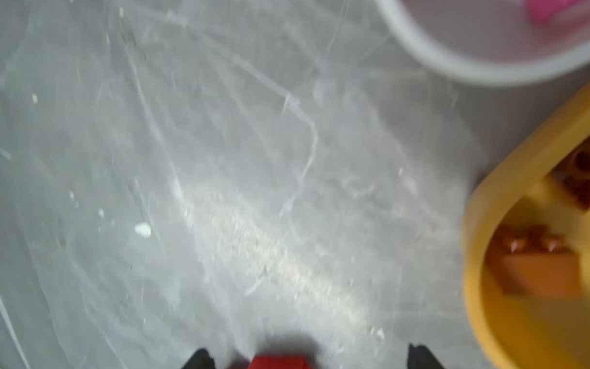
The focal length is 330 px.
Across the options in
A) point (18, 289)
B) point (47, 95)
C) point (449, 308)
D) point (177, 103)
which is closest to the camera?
point (449, 308)

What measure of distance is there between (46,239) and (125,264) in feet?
0.239

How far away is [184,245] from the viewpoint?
0.757 ft

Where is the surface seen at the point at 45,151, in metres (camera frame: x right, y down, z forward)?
(-0.188, -0.024, 0.247)

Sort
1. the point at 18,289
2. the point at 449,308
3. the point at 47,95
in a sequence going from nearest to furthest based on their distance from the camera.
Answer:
1. the point at 449,308
2. the point at 47,95
3. the point at 18,289

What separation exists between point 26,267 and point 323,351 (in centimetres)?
24.9

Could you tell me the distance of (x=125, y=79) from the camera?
0.728 ft

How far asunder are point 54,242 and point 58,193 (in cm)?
3.8

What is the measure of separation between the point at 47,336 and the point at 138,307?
0.325ft

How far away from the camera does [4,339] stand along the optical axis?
288mm

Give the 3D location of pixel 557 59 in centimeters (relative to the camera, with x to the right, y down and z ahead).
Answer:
(8.8, -3.9, 10.7)

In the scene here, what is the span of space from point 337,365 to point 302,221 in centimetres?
9.5

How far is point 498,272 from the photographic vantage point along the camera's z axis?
0.156m

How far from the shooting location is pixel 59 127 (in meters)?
0.240

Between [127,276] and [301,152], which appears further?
[127,276]

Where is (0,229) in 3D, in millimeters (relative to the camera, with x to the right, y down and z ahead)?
(-241, 34, 269)

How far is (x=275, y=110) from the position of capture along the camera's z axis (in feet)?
0.659

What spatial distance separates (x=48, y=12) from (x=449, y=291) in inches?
12.50

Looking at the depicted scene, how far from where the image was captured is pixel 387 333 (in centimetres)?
20.7

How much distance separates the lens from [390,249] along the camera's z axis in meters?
0.198

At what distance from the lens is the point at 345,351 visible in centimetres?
21.5

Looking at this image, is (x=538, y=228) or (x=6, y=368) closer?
(x=538, y=228)

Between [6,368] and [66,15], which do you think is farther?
[6,368]
